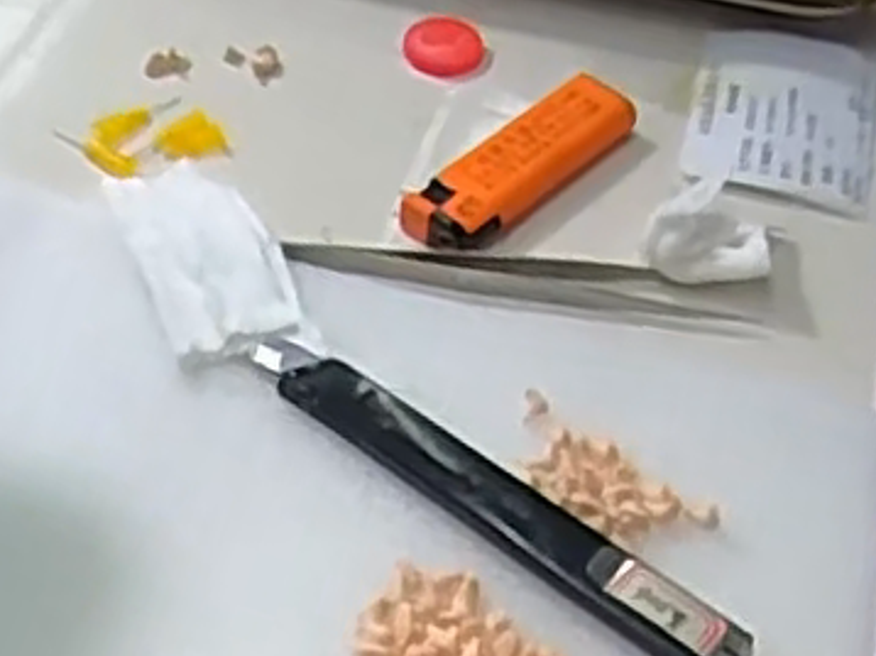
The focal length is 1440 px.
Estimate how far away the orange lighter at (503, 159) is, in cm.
41.7
